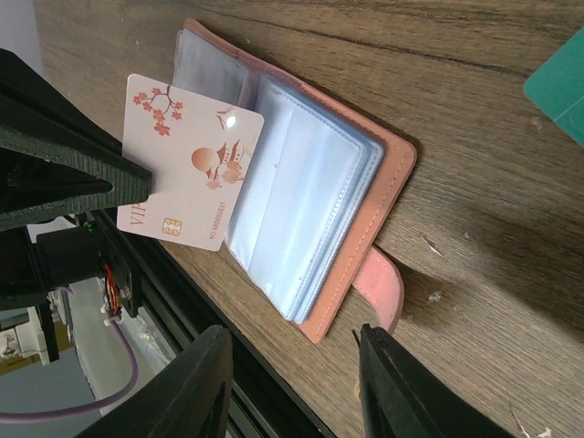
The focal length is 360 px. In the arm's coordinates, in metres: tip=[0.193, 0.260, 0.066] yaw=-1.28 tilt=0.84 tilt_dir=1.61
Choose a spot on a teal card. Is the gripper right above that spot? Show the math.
Teal card: at (554, 87)
Going straight down, the gripper lands at: (400, 290)
Offset right in the picture ≈ 0.036 m
Offset up in the picture ≈ 0.068 m
Picture right, in the arm's axes = (cos(yaw), sin(yaw)) = (cos(-1.28), sin(-1.28)) = (0.287, -0.958)
Picture up, in the arm's axes = (-sin(yaw), cos(yaw)) = (0.958, 0.287)
Move = offset right × picture right + offset up × picture up = 0.036 × (0.287, -0.958) + 0.068 × (0.958, 0.287) = (0.075, -0.015) m
Target = tip + move = (0.193, 0.260) + (0.075, -0.015) = (0.268, 0.245) m
Distance to move = √(0.075² + (-0.015)²) = 0.076 m
Lined up (within 0.02 m)? 0.076 ≥ 0.02, so no
